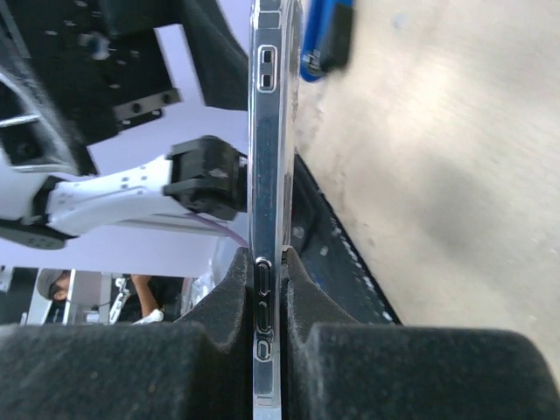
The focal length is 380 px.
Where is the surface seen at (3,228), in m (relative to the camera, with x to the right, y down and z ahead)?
(-0.346, 0.023, 0.463)

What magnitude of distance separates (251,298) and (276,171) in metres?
0.04

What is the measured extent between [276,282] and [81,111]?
0.539ft

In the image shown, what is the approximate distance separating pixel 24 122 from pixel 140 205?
287 millimetres

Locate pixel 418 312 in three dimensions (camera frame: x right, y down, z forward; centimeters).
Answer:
(9.4, 7.0, 25.7)

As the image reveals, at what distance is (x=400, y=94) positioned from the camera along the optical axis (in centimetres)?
30.5

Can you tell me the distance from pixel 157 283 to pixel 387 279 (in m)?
1.75

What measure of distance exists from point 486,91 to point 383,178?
0.349 ft

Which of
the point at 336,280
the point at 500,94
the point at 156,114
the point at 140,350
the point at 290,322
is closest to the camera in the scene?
the point at 140,350

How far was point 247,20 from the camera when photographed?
62.3 centimetres

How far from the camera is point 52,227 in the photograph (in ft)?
1.62

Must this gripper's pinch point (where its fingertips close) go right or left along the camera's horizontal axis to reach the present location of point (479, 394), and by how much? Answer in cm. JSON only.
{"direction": "right", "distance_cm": 2.1}

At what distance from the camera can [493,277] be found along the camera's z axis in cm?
20.6

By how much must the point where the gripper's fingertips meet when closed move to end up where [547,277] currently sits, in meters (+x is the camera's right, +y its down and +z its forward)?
(0.130, 0.014, 0.029)

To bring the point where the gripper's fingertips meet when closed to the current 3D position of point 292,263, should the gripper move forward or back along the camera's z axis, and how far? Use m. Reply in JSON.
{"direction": "back", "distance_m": 0.028}

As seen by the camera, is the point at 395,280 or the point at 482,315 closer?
the point at 482,315

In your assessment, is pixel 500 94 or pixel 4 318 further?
pixel 4 318

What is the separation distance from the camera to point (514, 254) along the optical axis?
0.643 ft

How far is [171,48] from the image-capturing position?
2.075 feet

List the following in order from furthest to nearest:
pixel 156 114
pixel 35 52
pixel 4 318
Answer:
1. pixel 4 318
2. pixel 156 114
3. pixel 35 52

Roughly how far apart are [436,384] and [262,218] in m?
0.08

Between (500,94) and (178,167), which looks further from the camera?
(178,167)

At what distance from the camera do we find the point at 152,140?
0.72m

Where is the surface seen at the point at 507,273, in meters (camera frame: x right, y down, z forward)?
(0.118, 0.033, 0.198)

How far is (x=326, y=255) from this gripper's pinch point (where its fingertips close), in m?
0.25

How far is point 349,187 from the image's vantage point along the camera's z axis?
367 mm

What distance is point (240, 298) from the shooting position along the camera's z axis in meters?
0.09
